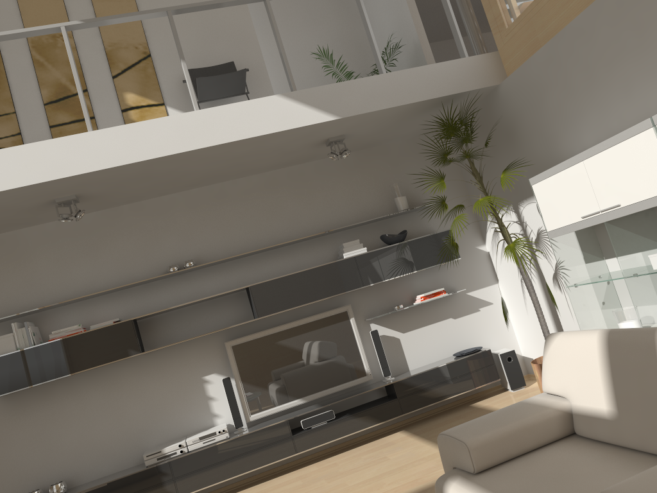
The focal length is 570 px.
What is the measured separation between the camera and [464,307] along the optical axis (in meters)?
5.75

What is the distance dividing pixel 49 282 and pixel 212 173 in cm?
170

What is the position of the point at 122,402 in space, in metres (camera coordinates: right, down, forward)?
(-1.78, 1.34, 4.92)

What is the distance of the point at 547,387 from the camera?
2.65 meters

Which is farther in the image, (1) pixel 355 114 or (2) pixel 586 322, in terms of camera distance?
(1) pixel 355 114

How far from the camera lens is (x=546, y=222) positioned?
13.8 ft

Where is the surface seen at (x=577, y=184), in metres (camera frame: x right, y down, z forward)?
(1.67, -0.41, 3.81)

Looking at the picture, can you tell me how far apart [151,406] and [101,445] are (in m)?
0.50

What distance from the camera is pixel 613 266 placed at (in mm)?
4253

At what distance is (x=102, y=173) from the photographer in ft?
13.8

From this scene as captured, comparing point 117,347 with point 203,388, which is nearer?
point 117,347

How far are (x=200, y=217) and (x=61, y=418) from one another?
208cm

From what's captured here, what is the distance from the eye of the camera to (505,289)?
578 centimetres

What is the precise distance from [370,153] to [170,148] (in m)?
2.24

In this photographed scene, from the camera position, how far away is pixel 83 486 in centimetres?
461

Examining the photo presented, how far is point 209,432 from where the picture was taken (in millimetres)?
4804

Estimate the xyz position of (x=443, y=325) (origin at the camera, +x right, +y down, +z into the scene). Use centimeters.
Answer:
(114, 79, 566)

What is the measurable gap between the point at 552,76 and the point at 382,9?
10.4 feet

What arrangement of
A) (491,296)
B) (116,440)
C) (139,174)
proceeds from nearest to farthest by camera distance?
(139,174)
(116,440)
(491,296)

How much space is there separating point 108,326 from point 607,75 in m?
4.22

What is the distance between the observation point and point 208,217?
5.34 metres

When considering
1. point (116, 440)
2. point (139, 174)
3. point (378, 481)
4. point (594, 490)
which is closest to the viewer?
point (594, 490)

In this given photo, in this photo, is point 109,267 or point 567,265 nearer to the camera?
point 567,265
